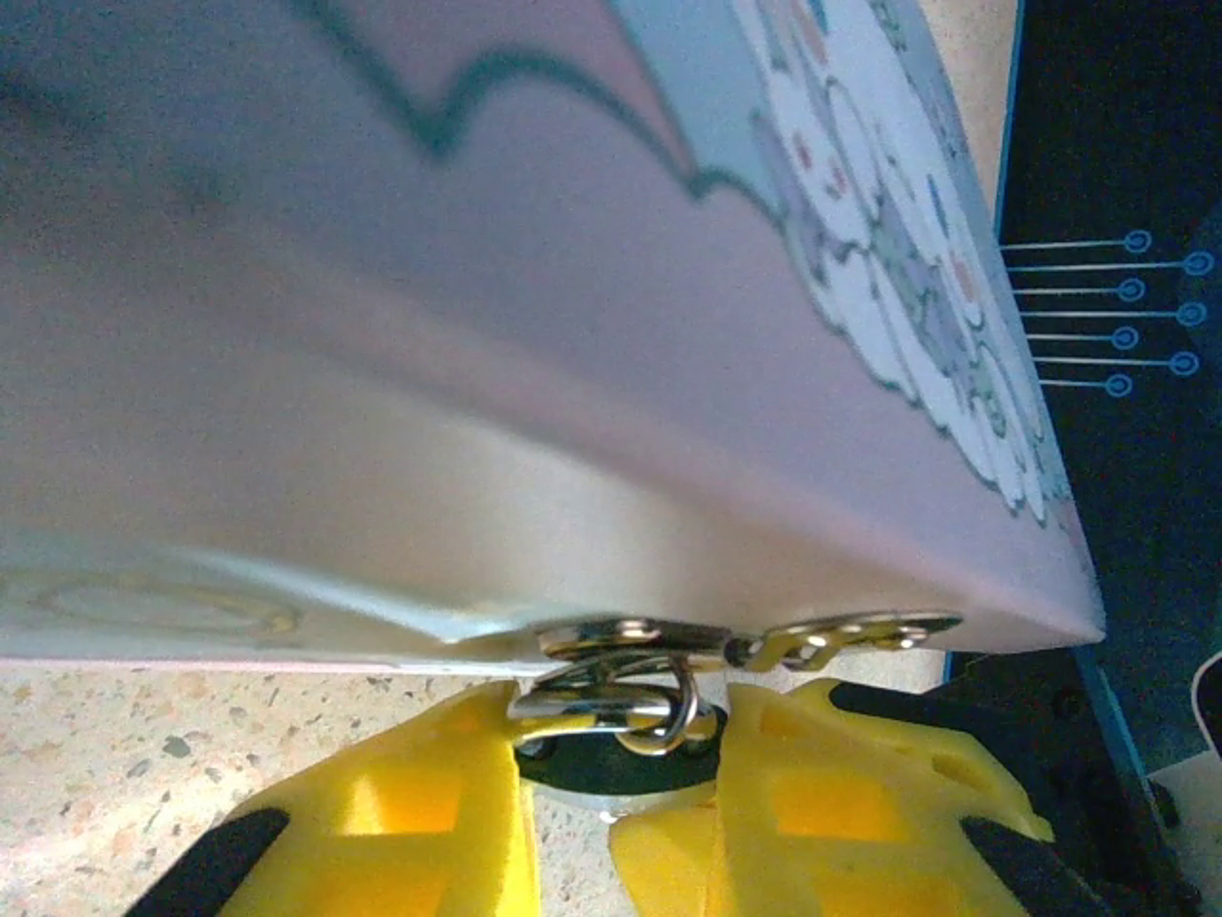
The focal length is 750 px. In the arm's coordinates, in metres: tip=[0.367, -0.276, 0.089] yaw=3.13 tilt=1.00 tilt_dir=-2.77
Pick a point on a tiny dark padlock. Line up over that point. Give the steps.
Tiny dark padlock: at (611, 713)
Where the gripper would land: (620, 730)
Gap right in the image ≈ -0.008 m
Gap up in the image ≈ 0.007 m
Image right, in the arm's axes = (cos(yaw), sin(yaw)) = (cos(3.13), sin(3.13)) = (-1.000, 0.012)
Image up, in the arm's axes = (-sin(yaw), cos(yaw)) = (-0.012, -1.000)
Move = gap right × image right + gap up × image up = -0.008 × (-1.000, 0.012) + 0.007 × (-0.012, -1.000) = (0.008, -0.007) m
New position = tip + move = (0.367, -0.276) + (0.008, -0.007) = (0.375, -0.283) m
Distance to move = √(0.008² + (-0.007)²) = 0.011 m
Lined up before moving (within 0.02 m)? 0.011 < 0.02, so yes
